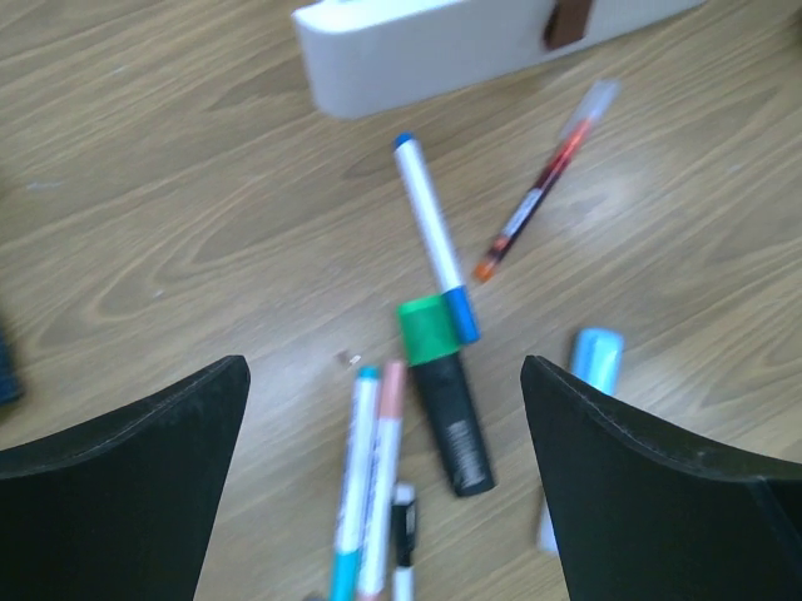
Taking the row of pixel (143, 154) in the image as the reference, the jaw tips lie below it.
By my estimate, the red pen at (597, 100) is 286 mm from the camera.
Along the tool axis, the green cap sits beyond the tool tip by 79 mm.
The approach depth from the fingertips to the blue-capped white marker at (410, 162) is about 156 mm.
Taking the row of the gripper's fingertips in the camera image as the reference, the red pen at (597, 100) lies above it.
